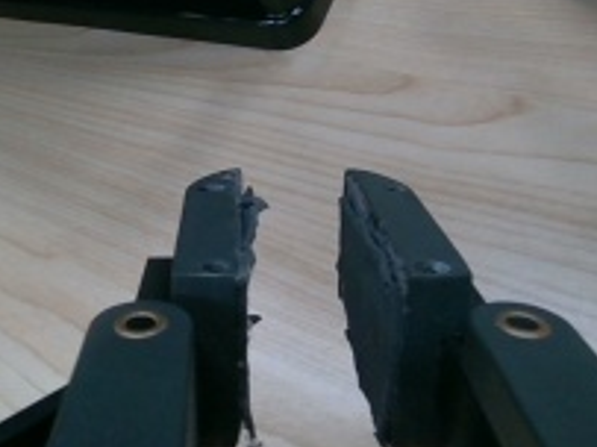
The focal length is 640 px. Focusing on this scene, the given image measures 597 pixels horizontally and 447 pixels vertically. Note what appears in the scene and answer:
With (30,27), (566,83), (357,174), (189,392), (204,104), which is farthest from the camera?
(30,27)

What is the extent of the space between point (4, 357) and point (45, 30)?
142 millimetres

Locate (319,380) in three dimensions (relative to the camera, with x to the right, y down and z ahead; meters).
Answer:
(0.005, 0.040, 0.166)

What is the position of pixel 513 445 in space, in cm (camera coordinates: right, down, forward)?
(2.0, 2.1, 6.3)

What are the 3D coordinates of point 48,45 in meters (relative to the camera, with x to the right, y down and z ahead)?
(-0.104, -0.074, 0.255)

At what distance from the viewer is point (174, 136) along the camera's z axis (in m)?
0.21

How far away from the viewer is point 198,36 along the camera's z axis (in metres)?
0.23

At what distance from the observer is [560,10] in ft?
0.65

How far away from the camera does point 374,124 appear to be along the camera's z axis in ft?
0.65

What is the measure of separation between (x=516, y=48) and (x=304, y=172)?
74 mm

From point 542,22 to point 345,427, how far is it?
134mm

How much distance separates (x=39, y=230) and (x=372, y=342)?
15.7 centimetres

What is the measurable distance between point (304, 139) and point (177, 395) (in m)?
0.15

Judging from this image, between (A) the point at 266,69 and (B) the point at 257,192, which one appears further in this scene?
(A) the point at 266,69

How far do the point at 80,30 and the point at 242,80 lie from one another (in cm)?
8.5

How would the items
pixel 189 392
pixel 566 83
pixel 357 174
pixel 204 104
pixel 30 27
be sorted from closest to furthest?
pixel 189 392 < pixel 357 174 < pixel 566 83 < pixel 204 104 < pixel 30 27

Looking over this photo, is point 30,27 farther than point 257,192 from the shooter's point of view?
Yes

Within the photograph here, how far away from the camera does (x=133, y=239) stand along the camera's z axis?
200 mm

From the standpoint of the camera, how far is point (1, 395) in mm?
187

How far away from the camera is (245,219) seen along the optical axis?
95 mm

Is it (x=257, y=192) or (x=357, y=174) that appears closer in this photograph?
(x=357, y=174)

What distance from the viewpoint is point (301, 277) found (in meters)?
0.18

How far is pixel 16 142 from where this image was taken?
234 millimetres
